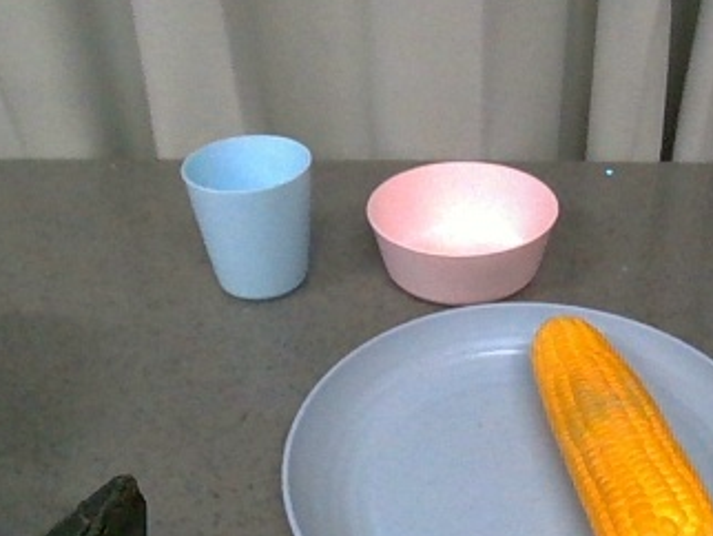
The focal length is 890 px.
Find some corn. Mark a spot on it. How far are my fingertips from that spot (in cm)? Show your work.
Where the fingertips would meet: at (503, 496), depth ≈ 10.0 cm
Corn: at (658, 530), depth ≈ 33.5 cm
Forward = object depth - fingertip depth = 33.5 - 10.0 = 23.5 cm
Right of the fingertips ≈ 7.7 cm
Down from the fingertips ≈ 6.6 cm
Distance = √(forward² + right² + down²) = √(23.5² + 7.7² + 6.6²) = 25.6 cm
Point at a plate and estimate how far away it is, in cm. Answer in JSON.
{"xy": [437, 514], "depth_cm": 39.7}
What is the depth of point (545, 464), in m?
0.42
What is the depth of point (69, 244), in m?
0.61
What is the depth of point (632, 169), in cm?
70.3
